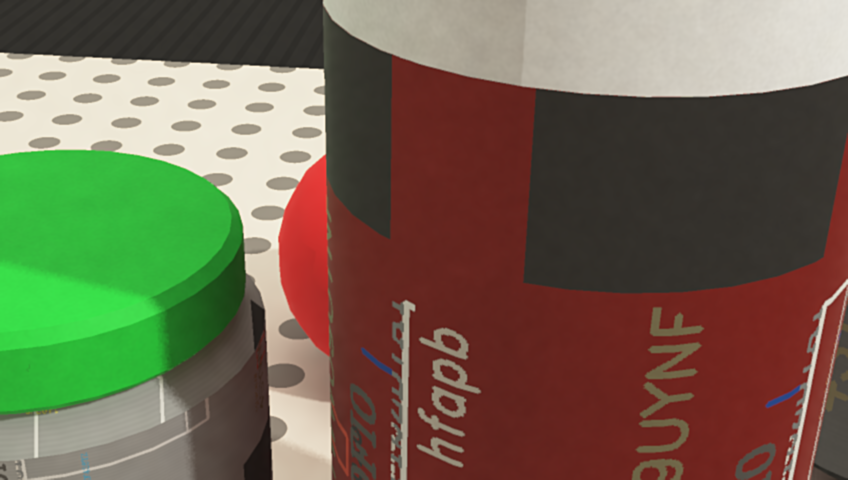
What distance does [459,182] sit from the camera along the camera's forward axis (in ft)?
0.534

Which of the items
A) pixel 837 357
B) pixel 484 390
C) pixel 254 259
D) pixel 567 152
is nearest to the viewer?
pixel 567 152

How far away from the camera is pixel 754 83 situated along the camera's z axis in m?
0.152

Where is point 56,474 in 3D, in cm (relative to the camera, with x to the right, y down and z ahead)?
(-5.8, 3.7, 19.1)

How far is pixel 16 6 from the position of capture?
3.020 meters

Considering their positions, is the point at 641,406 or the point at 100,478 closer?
the point at 641,406

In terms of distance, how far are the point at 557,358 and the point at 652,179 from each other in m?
0.030

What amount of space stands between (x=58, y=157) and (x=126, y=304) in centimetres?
6.3

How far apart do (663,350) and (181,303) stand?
78 mm

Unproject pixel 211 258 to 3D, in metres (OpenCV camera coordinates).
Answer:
(-0.036, 0.003, 0.205)

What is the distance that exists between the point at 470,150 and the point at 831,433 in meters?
0.200

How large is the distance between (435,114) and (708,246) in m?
0.040

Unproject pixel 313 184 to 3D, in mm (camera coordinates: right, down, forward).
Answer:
(-31, -16, 345)

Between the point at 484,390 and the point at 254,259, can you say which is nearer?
the point at 484,390

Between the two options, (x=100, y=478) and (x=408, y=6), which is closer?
(x=408, y=6)

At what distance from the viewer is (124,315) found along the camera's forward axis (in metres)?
0.190

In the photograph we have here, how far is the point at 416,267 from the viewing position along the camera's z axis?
173mm

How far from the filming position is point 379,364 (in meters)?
0.187

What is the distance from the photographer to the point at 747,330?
17.0 cm

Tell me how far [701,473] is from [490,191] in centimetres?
5.6

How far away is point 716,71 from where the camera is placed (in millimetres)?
149

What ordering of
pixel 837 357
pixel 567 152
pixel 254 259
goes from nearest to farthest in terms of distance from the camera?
pixel 567 152
pixel 837 357
pixel 254 259

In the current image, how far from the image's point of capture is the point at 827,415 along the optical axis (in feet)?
1.049
